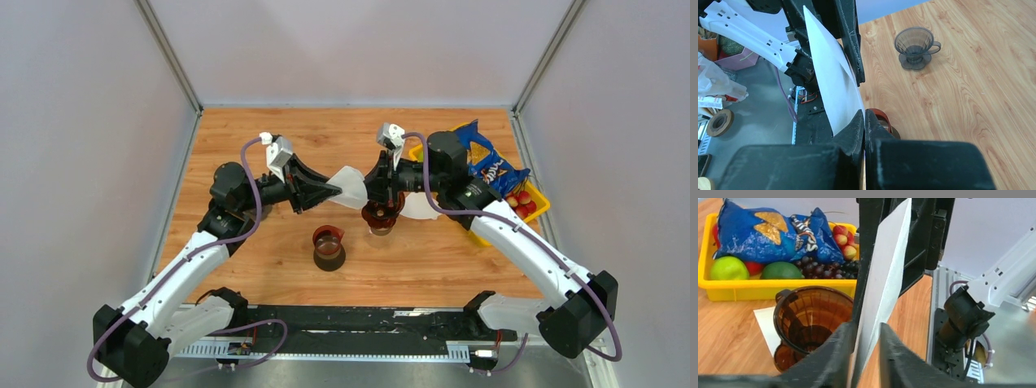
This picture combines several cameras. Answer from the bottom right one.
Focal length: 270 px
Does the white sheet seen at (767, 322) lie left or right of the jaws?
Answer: left
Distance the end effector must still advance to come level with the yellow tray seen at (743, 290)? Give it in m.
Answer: ~0.255 m
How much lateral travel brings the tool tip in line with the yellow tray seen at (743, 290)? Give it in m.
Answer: 0.242 m to the left
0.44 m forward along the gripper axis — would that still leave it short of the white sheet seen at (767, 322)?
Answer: no
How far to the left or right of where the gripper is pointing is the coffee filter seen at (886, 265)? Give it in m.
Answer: 0.011 m to the right
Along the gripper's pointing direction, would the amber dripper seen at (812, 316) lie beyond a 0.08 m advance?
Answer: yes
